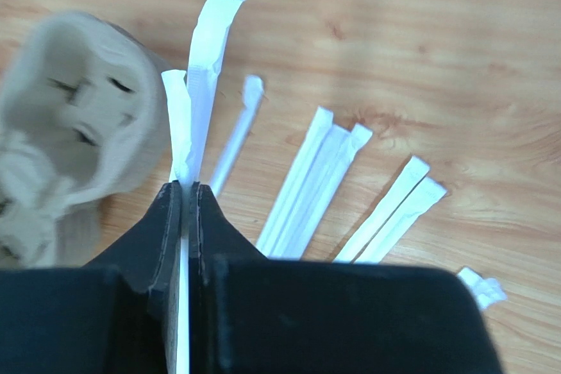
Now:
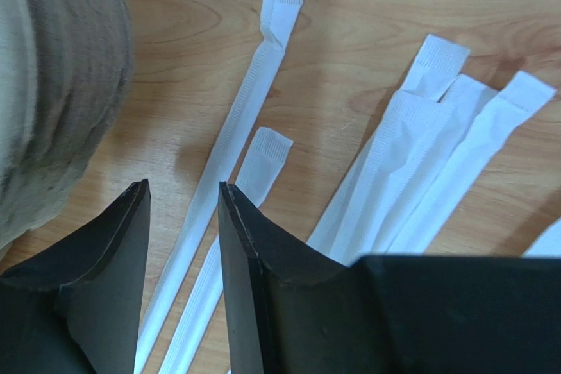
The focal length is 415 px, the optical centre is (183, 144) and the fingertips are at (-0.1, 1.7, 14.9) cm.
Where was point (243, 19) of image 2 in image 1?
[234, 97]
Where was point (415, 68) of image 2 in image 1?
[314, 122]
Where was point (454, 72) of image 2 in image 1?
[330, 124]
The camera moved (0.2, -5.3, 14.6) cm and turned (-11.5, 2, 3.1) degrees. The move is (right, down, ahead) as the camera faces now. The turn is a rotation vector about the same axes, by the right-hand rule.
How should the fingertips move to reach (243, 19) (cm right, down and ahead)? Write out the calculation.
In image 1: (234, 97)
Lens distortion: small
Without the rotation = (234, 97) rotated by (11.5, -2, -3.1) degrees = (216, 7)
Disparity in x = 216 - 243 = -27 px
Pixels from centre = 216 - 183 = 33 px
Depth = (focal length * move right - pixels from centre * move ahead) / disparity = (415 * 0.2 - 33 * 14.6) / (-27) = (83 - 481.8) / (-27) = -398.8 / (-27) = 14.8 cm
Right of the camera = (x - centre x) * depth / focal length = (243 - 183) * 14.8 / 415 = 2.1 cm
Down from the camera = (y - centre y) * depth / focal length = (19 - 144) * 14.8 / 415 = -4.5 cm
Offset = (right, down, depth) - fingertips = (2.1, -4.5, 14.8) - (-0.1, 1.7, 14.9) = (2.2, -6.2, -0.1) cm
Between the fingers? no
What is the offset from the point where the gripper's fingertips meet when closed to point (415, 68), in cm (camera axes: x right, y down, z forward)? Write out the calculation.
In image 1: (314, 122)
Lens distortion: small
Without the rotation = (314, 122) rotated by (11.5, -2, -3.1) degrees = (299, 30)
Disparity in x = 299 - 415 = -116 px
Pixels from centre = 299 - 183 = 116 px
Depth = (focal length * move right - pixels from centre * move ahead) / disparity = (415 * 0.2 - 116 * 14.6) / (-116) = (83 - 1693.6) / (-116) = -1610.6 / (-116) = 13.9 cm
Right of the camera = (x - centre x) * depth / focal length = (415 - 183) * 13.9 / 415 = 7.8 cm
Down from the camera = (y - centre y) * depth / focal length = (68 - 144) * 13.9 / 415 = -2.5 cm
Offset = (right, down, depth) - fingertips = (7.8, -2.5, 13.9) - (-0.1, 1.7, 14.9) = (7.9, -4.2, -1.0) cm
Between the fingers? no
